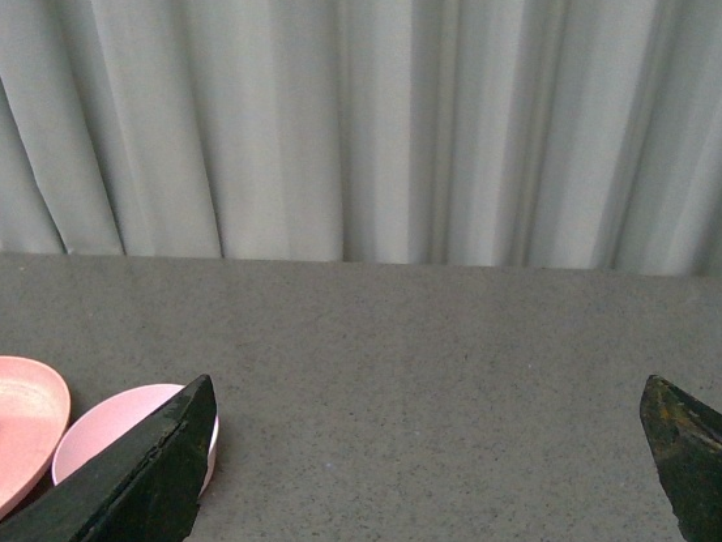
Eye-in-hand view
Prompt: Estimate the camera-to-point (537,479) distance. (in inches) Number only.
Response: 16

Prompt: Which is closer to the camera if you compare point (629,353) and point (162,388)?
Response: point (162,388)

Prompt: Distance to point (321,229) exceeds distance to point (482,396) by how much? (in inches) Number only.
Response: 8

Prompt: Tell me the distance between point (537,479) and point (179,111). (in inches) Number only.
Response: 22

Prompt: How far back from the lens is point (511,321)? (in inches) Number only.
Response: 24

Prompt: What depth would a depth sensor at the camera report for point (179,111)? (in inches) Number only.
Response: 25

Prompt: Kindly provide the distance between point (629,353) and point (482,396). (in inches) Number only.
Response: 7

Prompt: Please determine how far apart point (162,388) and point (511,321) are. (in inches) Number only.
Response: 15

